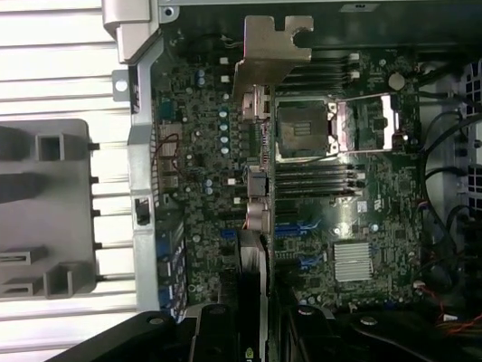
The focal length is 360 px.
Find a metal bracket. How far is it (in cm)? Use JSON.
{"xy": [129, 8], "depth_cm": 25.6}
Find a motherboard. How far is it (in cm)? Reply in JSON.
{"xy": [344, 184], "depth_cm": 41.7}
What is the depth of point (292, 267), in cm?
42.0
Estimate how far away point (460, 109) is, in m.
0.432
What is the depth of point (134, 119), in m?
0.274
